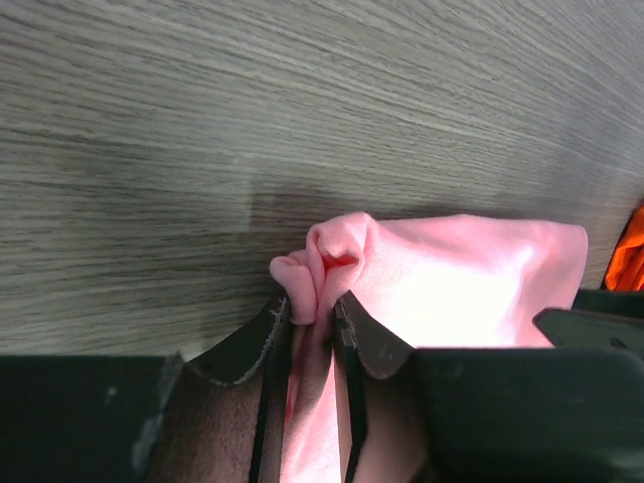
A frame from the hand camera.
After the wrist spins the camera 360 degrees about its viewing axis, where does the orange cloth @ column 625, row 276 appear, right or left?
Answer: right
Suppose the left side of the image were blacked out. Would the part of the orange cloth @ column 625, row 276 be hidden?
Answer: no
